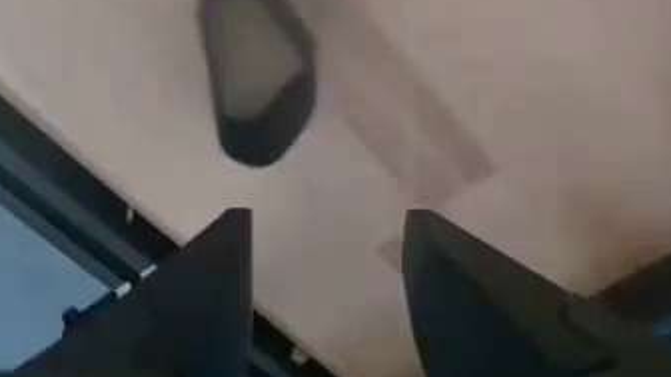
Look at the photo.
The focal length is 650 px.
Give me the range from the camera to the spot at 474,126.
approx. 0.194 meters

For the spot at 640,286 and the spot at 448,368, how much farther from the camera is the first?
approx. 0.138 meters

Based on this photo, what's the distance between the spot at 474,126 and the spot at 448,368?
approx. 0.109 meters

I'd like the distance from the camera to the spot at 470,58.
approx. 0.180 meters

